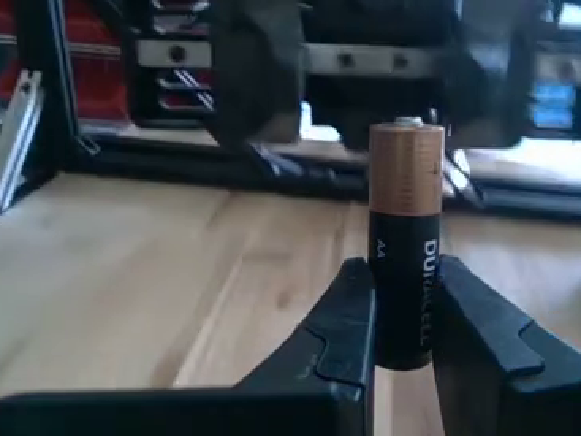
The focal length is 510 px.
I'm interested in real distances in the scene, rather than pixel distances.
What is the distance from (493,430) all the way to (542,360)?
0.01m

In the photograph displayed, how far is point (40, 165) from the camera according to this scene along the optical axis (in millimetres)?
559

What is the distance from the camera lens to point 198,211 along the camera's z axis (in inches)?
20.15

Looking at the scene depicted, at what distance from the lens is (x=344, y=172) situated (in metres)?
0.56

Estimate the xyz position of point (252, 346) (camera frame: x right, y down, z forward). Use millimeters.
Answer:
(-24, 85, 352)

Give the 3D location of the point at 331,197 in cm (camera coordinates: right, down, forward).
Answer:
(4.5, -2.2, 54.1)

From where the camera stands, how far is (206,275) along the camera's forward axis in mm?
422

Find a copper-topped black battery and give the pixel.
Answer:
[406, 265]

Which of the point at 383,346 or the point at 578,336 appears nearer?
the point at 383,346

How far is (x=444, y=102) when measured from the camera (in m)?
0.18

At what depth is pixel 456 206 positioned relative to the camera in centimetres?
52.2

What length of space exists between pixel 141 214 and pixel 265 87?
366mm

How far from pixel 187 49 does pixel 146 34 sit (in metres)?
0.02

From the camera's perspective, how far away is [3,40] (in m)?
2.31

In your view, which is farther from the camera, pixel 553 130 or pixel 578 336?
pixel 578 336

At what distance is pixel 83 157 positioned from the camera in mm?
569

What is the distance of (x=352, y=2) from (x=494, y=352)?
0.494 feet

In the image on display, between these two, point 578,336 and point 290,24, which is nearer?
point 290,24
